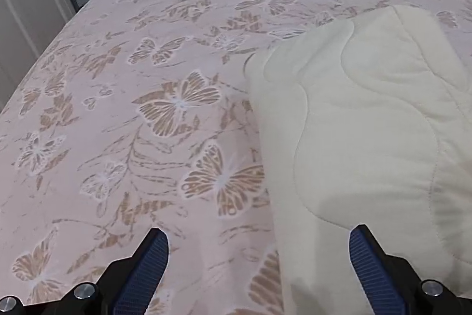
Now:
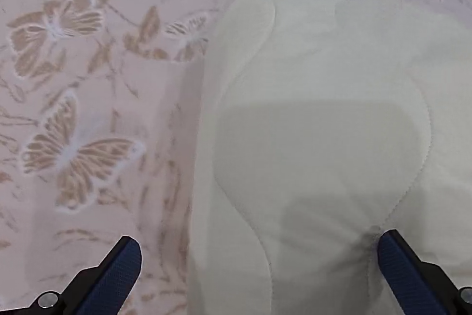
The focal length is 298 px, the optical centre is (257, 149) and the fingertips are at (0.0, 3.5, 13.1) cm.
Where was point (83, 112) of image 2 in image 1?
[227, 153]
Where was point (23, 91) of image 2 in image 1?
[169, 145]
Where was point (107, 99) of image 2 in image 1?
[244, 142]
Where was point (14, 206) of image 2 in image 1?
[180, 221]
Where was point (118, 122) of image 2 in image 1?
[257, 155]
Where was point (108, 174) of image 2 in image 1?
[258, 187]
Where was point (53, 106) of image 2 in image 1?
[200, 152]
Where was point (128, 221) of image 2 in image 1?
[277, 214]
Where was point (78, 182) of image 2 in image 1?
[235, 197]
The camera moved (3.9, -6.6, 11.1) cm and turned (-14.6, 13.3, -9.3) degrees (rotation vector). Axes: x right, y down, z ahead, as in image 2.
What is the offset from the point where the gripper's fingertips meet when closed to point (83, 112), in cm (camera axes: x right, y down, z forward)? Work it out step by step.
Match in image 1: (227, 153)
Lens distortion: too large to triangulate
Estimated depth ≈ 22.6 cm
Right of the camera ≈ -15.1 cm
Down from the camera ≈ -3.2 cm
Offset = (right, down, depth) − fingertips = (-15.1, -3.2, 22.6) − (0.0, 3.5, 13.1) = (-15.1, -6.7, 9.5) cm
If I closed now, would that point be between the fingertips? no
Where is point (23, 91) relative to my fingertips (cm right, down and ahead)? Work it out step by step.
Match in image 1: (169, 145)
Lens distortion: too large to triangulate
Estimated depth ≈ 22.4 cm
Right of the camera ≈ -23.2 cm
Down from the camera ≈ -5.8 cm
Offset = (right, down, depth) − fingertips = (-23.2, -5.8, 22.4) − (0.0, 3.5, 13.1) = (-23.2, -9.3, 9.3) cm
If I closed now, would that point be between the fingertips? no
